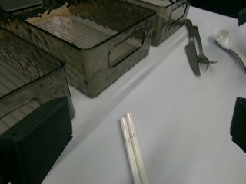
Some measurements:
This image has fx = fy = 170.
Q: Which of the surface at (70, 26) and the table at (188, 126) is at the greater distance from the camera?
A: the surface at (70, 26)
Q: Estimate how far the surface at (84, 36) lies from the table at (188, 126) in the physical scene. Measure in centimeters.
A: 26.7 cm
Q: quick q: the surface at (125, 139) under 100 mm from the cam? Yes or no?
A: no
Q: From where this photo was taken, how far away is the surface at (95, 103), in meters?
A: 0.227 m
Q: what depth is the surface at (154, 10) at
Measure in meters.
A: 0.257 m
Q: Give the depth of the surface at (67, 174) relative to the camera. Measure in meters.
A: 0.167 m
